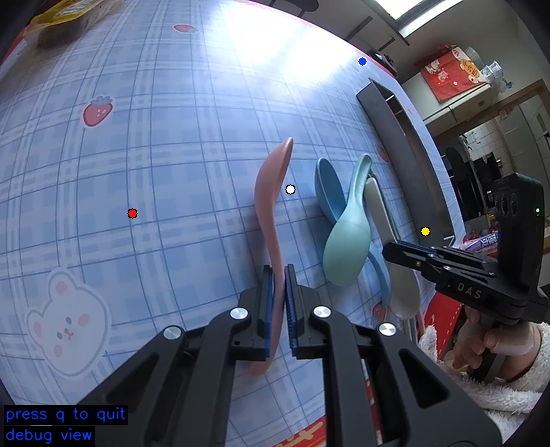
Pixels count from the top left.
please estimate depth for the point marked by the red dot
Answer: About 3.9 inches
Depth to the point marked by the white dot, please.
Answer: About 6.2 inches
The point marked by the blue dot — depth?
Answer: About 16.2 inches
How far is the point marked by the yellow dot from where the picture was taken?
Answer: About 9.3 inches
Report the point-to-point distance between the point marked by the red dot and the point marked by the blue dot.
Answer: About 24.1 inches
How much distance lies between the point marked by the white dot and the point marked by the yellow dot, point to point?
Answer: About 8.4 inches
